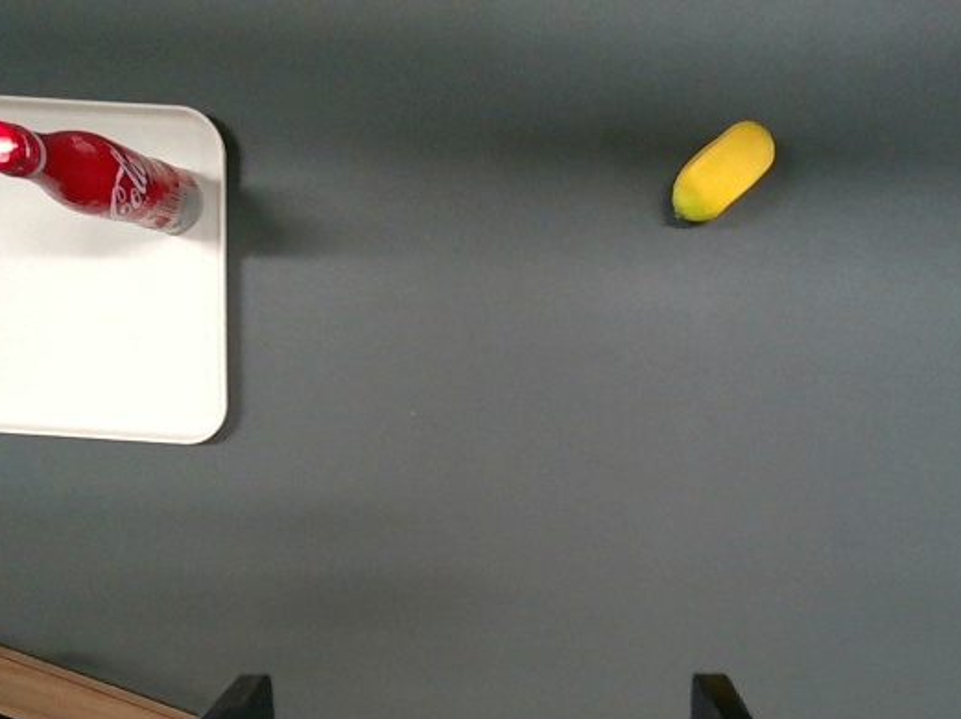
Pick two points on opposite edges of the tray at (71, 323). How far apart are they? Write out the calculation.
Real size ~ 26.8 cm
Edges: (73, 102), (73, 436)
Size in pixels = 436 - 102 = 334 px
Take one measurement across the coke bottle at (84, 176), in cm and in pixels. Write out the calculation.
Real size ~ 4.9 cm
Edges: (71, 207), (101, 137)
Size in pixels = sqrt((101 - 71)**2 + (207 - 137)**2) = 76 px
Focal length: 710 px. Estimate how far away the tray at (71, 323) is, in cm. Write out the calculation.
Depth = focal length * real size / size in pixels = 710 * 26.8 / 334 = 57.0 cm
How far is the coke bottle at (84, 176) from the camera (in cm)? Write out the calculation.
Depth = focal length * real size / size in pixels = 710 * 4.9 / 76 = 45.8 cm
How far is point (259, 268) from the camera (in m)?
0.574
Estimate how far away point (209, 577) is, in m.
0.618
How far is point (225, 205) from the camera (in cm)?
56.5
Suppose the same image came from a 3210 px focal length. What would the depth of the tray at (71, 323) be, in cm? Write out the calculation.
Depth = focal length * real size / size in pixels = 3210 * 26.8 / 334 = 257.6 cm
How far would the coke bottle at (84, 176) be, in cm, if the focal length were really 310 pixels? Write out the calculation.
Depth = focal length * real size / size in pixels = 310 * 4.9 / 76 = 20.0 cm
